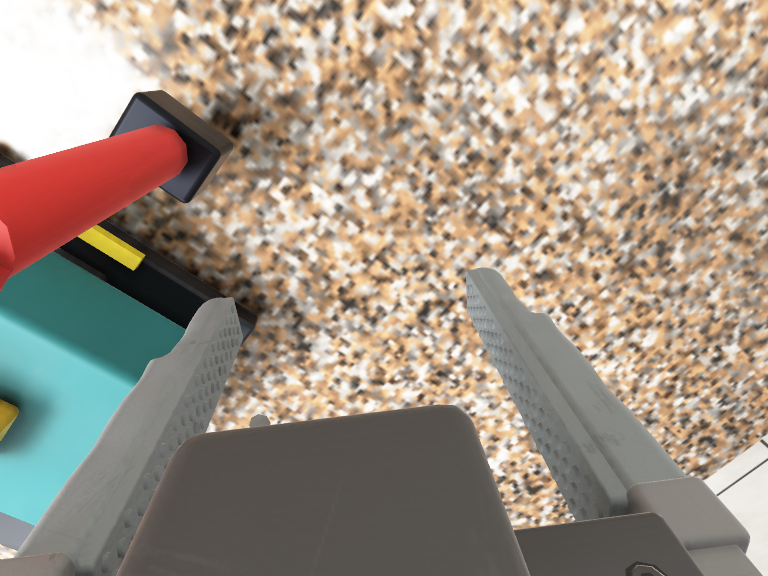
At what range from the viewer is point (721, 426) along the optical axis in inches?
14.23

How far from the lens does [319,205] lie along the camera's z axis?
268 mm

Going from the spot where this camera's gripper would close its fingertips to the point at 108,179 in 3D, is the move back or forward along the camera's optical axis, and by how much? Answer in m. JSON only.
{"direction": "back", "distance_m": 0.034}

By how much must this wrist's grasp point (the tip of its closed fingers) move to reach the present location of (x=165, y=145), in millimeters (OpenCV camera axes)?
(-72, -60, 11)

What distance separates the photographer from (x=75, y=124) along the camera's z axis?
0.242 meters

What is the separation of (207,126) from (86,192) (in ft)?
0.349

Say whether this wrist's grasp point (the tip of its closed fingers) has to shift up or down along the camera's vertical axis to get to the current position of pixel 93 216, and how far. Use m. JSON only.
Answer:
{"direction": "up", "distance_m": 0.025}

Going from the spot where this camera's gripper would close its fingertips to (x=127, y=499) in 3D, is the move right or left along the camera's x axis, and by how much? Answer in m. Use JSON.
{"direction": "left", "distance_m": 0.035}

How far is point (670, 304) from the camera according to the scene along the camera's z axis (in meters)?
0.312

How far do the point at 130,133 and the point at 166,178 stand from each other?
2.1cm

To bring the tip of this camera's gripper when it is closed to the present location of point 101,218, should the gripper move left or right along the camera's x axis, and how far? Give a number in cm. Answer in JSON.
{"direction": "left", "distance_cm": 7.1}

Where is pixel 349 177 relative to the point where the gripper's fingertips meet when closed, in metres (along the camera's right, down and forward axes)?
(-0.008, -0.067, 0.095)

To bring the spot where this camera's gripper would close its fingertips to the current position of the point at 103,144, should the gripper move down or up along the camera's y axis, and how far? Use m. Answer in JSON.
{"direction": "up", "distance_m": 0.050}

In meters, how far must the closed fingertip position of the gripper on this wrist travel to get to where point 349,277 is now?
0.121

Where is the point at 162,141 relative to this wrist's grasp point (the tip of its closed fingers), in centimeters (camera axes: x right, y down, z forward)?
(-7.3, -6.1, 1.1)

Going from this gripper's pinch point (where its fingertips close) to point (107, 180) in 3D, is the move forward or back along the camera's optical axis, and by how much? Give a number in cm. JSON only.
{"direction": "back", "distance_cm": 3.5}

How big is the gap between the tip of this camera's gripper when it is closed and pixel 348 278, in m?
0.121

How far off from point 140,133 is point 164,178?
0.017 meters

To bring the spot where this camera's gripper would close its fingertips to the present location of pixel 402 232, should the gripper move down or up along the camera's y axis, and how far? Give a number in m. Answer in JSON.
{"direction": "up", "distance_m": 0.039}

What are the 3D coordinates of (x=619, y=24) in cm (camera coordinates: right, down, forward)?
(12.0, -13.4, 24.0)
